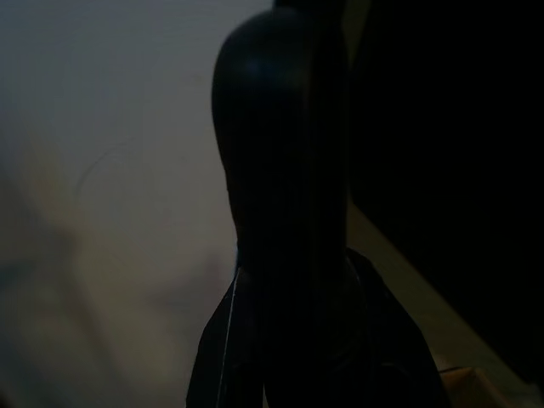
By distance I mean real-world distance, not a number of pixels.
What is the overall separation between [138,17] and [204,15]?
39 mm

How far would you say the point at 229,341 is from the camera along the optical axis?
6.9cm

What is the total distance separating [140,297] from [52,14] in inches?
9.48

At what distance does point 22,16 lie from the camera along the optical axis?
0.204 metres

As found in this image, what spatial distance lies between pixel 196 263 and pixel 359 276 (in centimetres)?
24.8

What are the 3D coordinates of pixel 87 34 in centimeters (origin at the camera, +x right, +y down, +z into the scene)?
(-11.3, -10.1, 20.9)

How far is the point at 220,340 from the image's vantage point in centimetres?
6.9

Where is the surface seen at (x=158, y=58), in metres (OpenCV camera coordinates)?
(-0.071, -0.088, 0.214)

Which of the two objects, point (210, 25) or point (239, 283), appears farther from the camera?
point (210, 25)

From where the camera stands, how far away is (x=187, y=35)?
0.676ft

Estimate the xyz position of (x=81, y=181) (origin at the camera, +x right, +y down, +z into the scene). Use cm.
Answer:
(-14.7, -1.4, 26.4)

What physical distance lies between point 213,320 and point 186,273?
249mm

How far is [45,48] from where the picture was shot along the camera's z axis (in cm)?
21.4

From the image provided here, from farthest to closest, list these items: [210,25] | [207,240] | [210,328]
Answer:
[207,240]
[210,25]
[210,328]

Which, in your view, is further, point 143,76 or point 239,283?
point 143,76

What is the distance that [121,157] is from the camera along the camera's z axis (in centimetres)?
25.3

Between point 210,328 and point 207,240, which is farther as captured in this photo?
point 207,240

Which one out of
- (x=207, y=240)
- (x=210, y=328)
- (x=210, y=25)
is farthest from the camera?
(x=207, y=240)

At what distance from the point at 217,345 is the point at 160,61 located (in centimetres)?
19.6

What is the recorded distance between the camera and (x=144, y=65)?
217 millimetres

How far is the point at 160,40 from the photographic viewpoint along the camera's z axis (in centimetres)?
20.8

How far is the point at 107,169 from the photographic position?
25.8 cm
